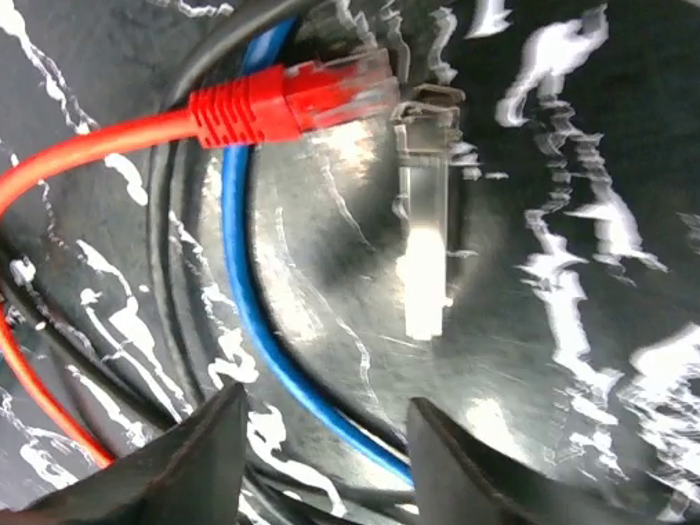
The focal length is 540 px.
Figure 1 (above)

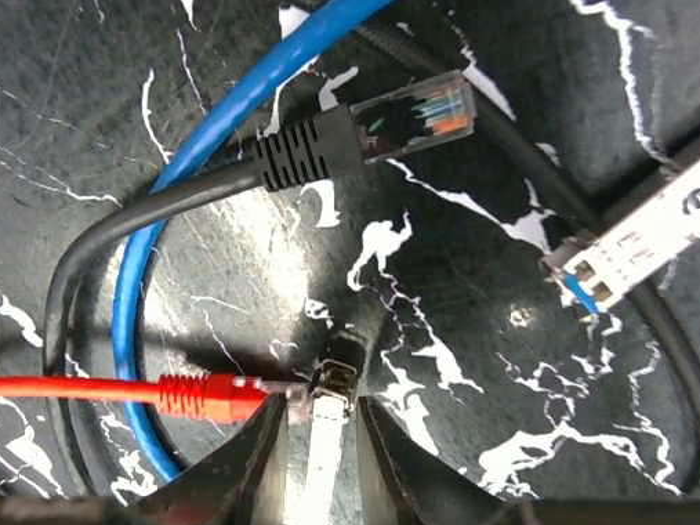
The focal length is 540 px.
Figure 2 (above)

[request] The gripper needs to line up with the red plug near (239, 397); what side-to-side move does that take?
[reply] 23 mm left
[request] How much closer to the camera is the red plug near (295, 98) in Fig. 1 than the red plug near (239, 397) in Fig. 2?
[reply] 45 mm
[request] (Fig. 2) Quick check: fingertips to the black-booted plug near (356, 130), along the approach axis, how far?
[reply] 16 mm
